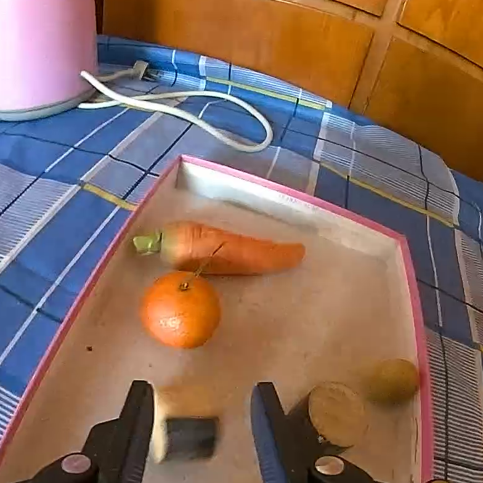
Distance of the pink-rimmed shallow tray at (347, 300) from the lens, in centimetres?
Depth: 24.2 cm.
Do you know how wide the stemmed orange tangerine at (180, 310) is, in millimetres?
The stemmed orange tangerine at (180, 310): about 39 mm.
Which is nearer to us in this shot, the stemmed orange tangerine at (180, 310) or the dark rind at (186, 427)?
That would be the dark rind.
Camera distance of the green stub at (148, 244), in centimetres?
Its depth is about 21.0 cm.
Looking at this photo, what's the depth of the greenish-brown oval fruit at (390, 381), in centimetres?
It's 18.3 cm away.
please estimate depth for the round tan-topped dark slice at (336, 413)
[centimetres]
Somewhere near 15.9 cm.
